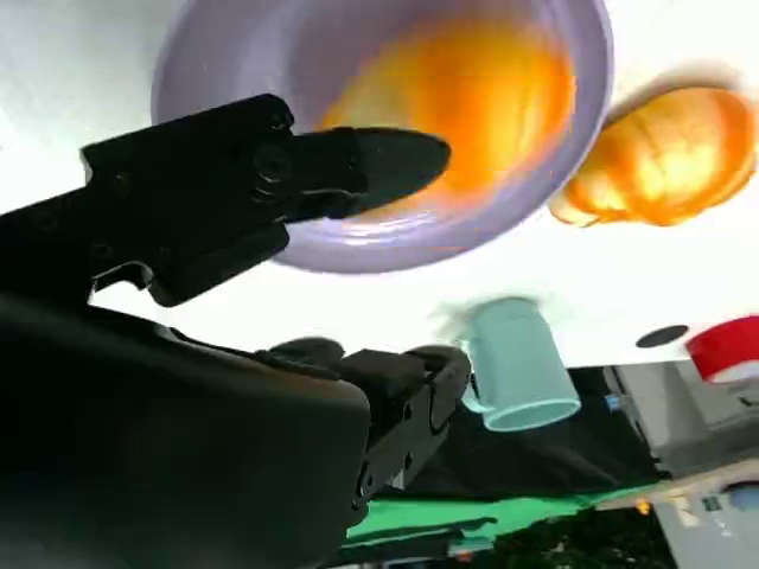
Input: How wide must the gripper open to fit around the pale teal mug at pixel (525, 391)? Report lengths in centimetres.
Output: 7.4
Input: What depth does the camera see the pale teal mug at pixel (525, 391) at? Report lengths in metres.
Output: 0.360
